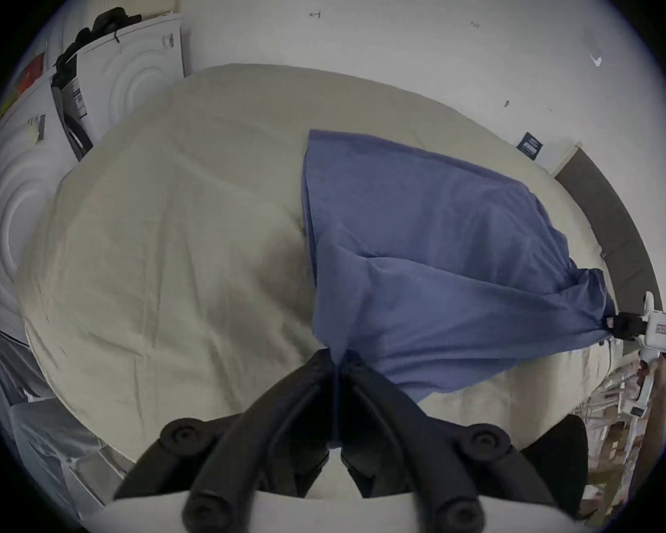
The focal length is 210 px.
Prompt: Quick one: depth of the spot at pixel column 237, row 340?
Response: 6.2 inches

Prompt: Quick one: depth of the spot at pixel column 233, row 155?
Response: 10.0 inches

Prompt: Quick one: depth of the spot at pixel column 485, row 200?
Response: 11.6 inches

